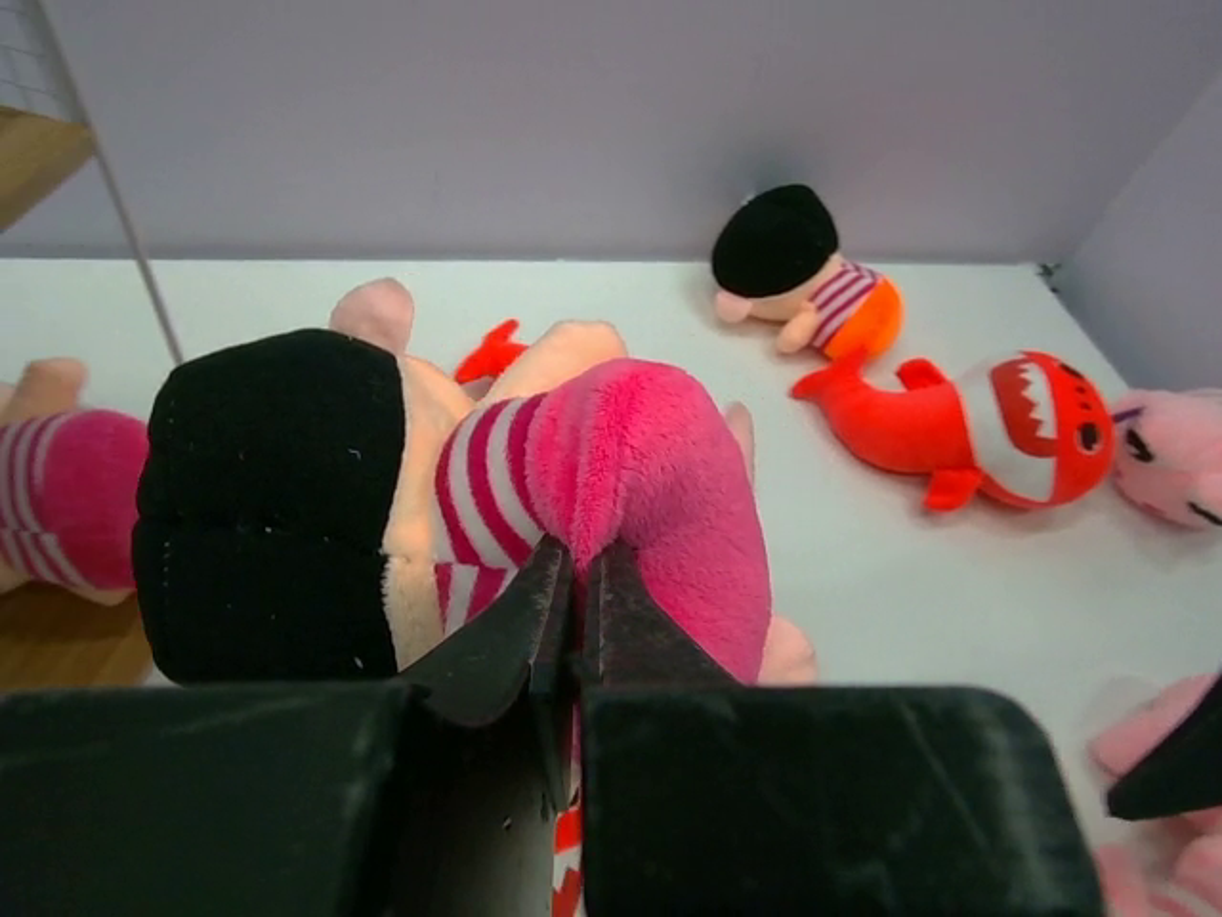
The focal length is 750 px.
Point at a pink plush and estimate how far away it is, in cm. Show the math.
Pixel: (1169, 430)
Edges: (1167, 392), (1167, 520)
Span in the image = 520 − 392 = 128 px
True span ≈ 9.7 cm
Depth = focal length × true span ÷ span in the image = 750 × 9.7 ÷ 128 = 56.8 cm
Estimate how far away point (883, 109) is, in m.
0.611
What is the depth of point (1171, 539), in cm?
58.3
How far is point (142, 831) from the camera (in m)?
0.031
